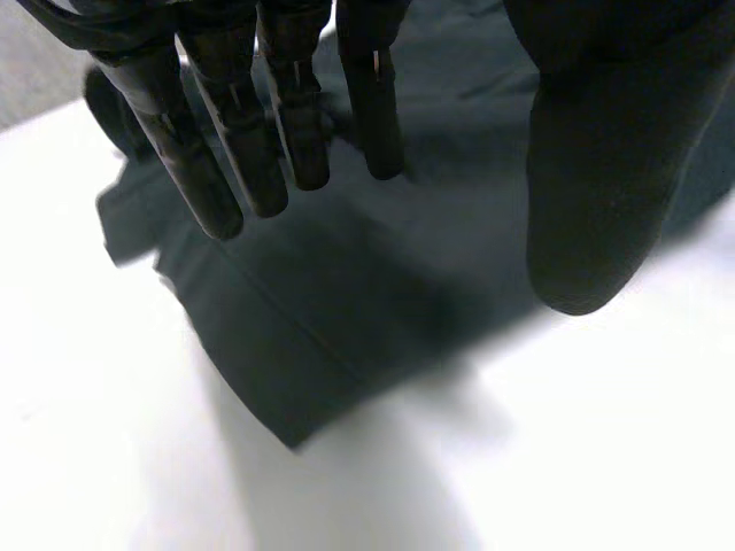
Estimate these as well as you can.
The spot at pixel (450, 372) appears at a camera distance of 194 mm.
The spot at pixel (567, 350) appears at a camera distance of 190 mm.
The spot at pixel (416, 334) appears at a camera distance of 210 mm.
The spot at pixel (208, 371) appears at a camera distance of 217 mm.
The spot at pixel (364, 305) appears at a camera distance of 228 mm.
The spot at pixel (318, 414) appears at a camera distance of 190 mm.
